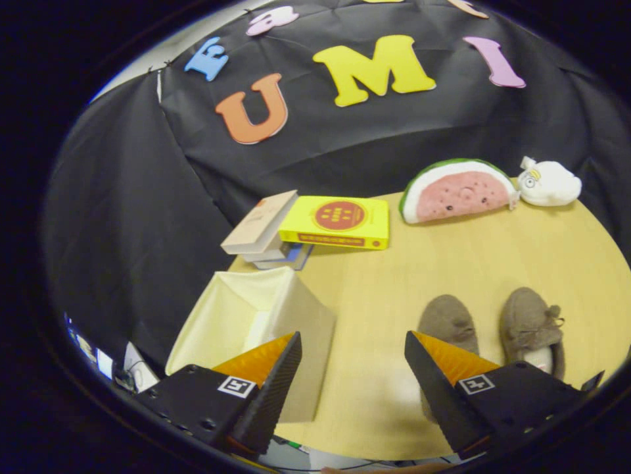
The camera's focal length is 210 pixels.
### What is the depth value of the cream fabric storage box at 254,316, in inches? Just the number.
16.8

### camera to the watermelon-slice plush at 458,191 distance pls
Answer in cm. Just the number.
39.2

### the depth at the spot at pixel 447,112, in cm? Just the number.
49.3

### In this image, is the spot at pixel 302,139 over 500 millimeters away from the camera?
Yes.

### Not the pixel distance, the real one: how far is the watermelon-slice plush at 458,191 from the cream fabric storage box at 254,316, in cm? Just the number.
56.2

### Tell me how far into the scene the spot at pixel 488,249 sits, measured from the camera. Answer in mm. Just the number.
329

